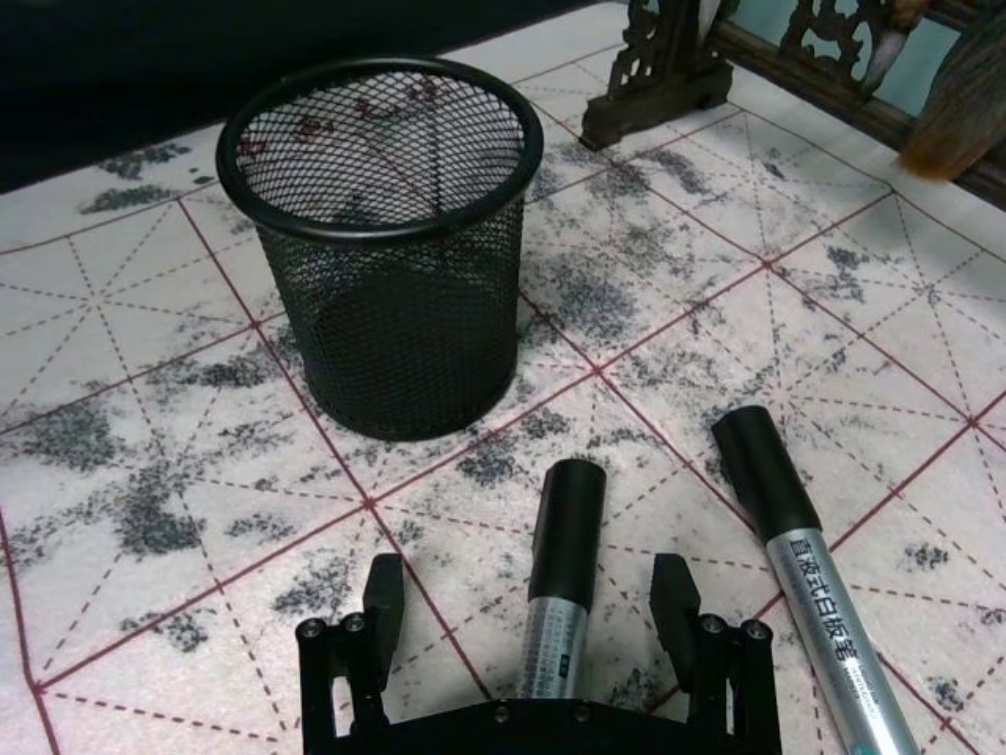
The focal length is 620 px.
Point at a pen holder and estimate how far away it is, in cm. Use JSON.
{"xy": [381, 250], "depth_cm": 15.2}
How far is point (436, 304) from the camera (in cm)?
17.7
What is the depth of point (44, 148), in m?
0.327
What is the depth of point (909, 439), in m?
0.226
